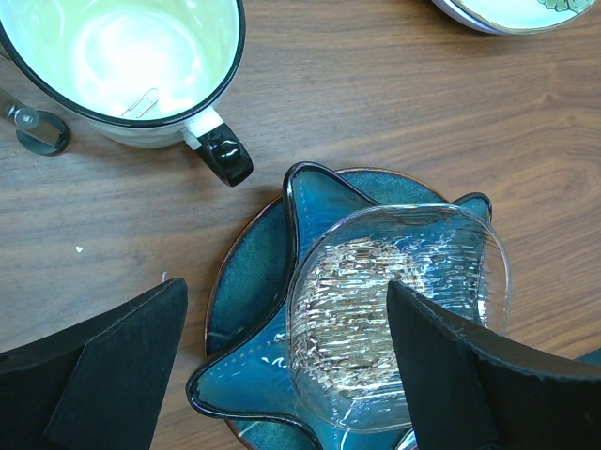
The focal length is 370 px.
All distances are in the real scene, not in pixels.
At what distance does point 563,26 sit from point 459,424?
389 millimetres

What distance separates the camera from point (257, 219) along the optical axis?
21.7cm

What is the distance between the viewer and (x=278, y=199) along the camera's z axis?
219 millimetres

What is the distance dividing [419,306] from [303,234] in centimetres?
10.0

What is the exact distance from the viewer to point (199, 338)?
23.6 centimetres

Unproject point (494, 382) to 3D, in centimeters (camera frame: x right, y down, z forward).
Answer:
(3.4, 2.8, 6.6)

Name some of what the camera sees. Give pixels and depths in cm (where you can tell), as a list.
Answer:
- cream cup (122, 65): 20.5 cm
- clear glass dish (349, 314)
- dark teal star-shaped plate (254, 281): 22.2 cm
- pale green plate (508, 9)

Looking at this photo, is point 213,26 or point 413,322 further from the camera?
point 213,26

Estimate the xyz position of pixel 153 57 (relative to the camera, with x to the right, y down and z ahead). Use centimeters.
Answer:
(-8.9, -9.9, 21.0)

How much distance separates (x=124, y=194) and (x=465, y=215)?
20.4 cm

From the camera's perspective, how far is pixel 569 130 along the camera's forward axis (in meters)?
0.34

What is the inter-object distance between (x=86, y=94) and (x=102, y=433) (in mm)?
183

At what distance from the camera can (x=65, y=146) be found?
20.3 cm

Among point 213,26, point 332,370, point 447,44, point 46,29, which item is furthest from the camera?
point 447,44

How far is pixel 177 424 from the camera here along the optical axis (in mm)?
234

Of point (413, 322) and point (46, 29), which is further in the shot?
point (46, 29)

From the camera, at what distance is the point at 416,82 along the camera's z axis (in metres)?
0.28

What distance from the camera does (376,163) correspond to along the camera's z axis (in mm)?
272
